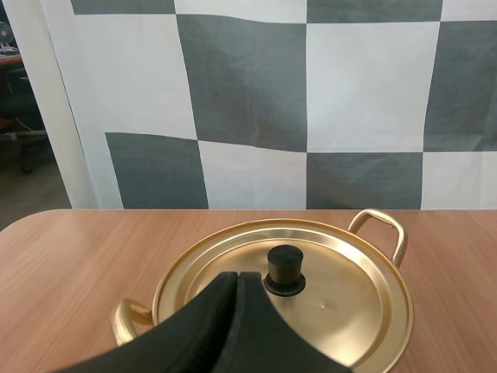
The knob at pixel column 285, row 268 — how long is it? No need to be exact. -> 3 cm
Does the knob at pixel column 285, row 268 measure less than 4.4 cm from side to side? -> Yep
